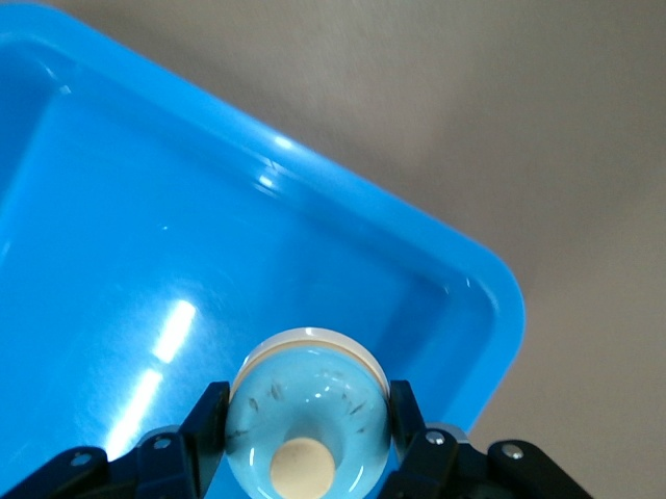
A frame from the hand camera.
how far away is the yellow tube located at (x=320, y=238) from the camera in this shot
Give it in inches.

No yellow tube visible.

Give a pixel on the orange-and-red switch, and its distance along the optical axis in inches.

Not in the image.

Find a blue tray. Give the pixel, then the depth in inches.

(x=458, y=280), 7 inches

